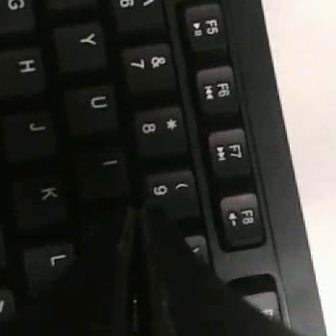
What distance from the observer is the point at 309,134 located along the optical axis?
16.3 cm

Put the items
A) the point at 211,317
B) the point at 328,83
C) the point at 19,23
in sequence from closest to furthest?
the point at 211,317, the point at 19,23, the point at 328,83

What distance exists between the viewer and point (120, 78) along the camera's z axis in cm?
14.0

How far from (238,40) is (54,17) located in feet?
0.19

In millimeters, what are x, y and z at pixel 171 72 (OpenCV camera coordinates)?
(1, -29, 142)

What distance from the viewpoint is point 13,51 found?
0.14 meters

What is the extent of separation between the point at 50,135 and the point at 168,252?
0.06 m

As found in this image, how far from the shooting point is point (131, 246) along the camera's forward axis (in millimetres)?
97

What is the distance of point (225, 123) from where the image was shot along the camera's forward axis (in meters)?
0.14

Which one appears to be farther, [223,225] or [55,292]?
[223,225]

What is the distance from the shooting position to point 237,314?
7.0cm

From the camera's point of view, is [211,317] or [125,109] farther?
[125,109]

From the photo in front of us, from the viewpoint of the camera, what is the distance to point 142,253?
0.313ft

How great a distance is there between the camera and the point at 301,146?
16.3cm

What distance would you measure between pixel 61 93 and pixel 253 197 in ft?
0.21

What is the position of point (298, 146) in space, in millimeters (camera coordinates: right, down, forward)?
(44, -8, 164)
